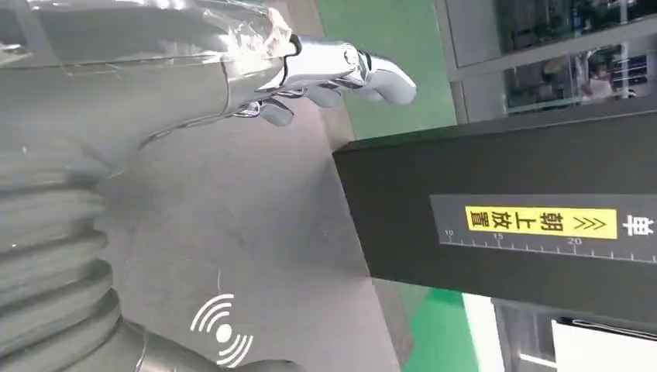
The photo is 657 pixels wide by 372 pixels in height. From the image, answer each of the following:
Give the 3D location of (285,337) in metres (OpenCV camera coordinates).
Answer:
(-0.040, 0.122, 0.269)

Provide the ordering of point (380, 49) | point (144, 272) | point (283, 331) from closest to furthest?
point (144, 272), point (283, 331), point (380, 49)

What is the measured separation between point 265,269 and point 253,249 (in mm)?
19

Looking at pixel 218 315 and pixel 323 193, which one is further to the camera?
pixel 323 193

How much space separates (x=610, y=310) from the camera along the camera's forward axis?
22.1cm

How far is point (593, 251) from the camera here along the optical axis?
21.2cm

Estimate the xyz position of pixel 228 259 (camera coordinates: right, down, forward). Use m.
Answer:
(-0.074, 0.050, 0.230)

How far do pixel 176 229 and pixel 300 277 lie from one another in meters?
0.119

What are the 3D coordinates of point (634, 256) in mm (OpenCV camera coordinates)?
(184, 42, 200)

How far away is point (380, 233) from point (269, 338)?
0.446 ft

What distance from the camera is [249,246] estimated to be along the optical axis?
0.244 m

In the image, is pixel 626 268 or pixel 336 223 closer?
pixel 626 268

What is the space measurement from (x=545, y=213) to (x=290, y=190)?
7.41 inches

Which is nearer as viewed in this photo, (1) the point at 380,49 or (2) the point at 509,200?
(2) the point at 509,200

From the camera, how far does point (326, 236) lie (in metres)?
0.310

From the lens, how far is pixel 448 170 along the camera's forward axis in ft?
0.824

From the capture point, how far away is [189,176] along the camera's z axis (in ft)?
0.687

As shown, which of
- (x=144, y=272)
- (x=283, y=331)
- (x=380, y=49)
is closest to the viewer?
(x=144, y=272)

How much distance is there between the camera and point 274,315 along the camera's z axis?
0.856ft

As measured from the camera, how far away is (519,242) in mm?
241

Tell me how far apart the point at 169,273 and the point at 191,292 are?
2.0cm

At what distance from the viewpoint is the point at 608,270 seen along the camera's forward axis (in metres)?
0.212
